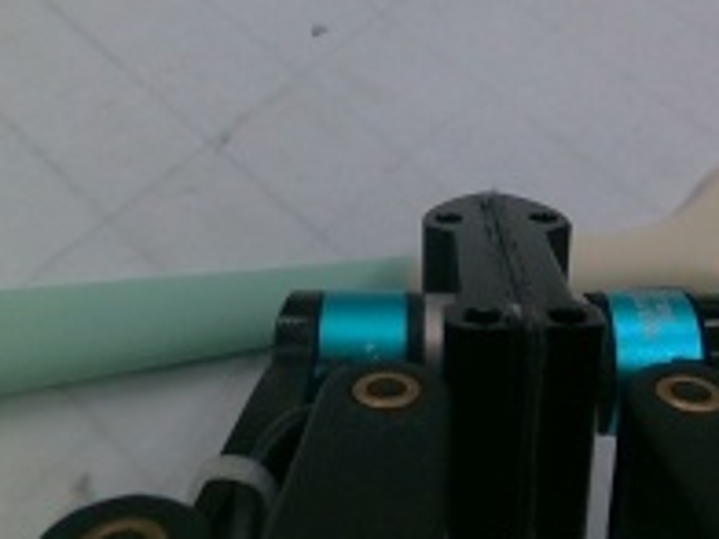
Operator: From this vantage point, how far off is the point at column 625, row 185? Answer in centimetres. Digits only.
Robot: 12.5
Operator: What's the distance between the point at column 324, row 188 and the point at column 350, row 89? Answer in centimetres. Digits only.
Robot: 2.0
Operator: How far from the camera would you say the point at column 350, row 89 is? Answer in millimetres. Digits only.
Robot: 133
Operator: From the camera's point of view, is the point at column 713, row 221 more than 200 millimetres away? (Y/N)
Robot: N
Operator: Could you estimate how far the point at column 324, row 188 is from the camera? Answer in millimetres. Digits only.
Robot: 124
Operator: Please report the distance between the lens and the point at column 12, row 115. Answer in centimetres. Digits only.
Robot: 13.0
